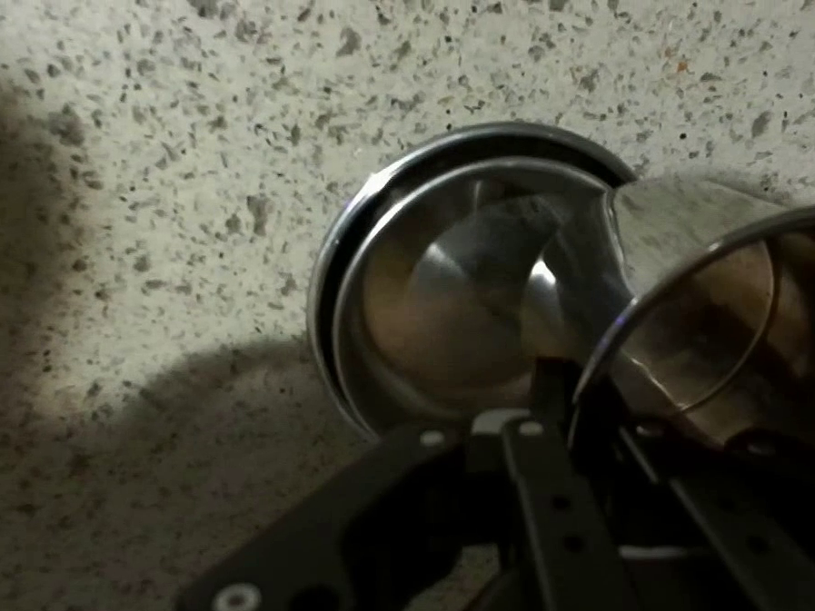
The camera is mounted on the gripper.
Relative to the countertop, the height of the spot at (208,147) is 0.0 centimetres.
